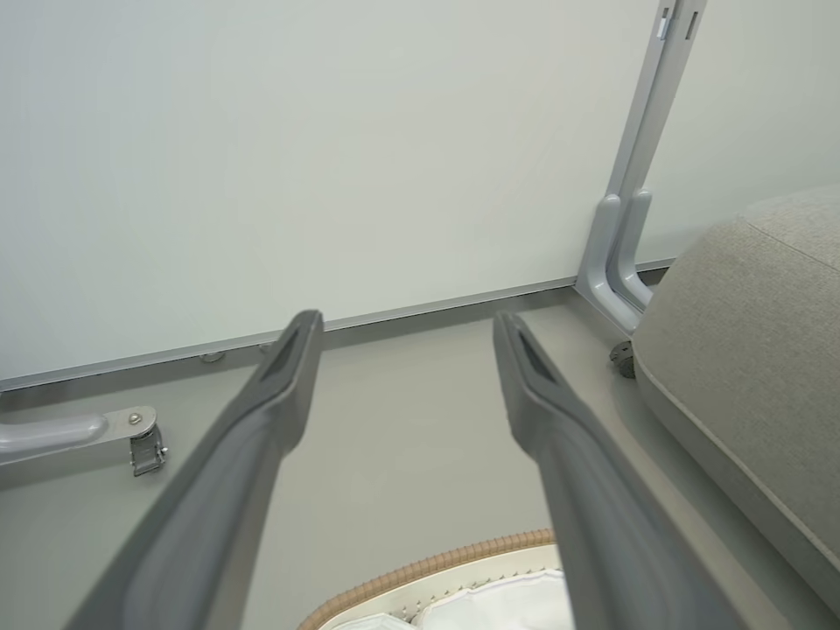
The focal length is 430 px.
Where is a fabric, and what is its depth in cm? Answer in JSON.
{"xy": [794, 339], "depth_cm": 37.4}
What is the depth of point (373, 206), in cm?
57.9
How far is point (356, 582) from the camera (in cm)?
44.9
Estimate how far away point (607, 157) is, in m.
0.652
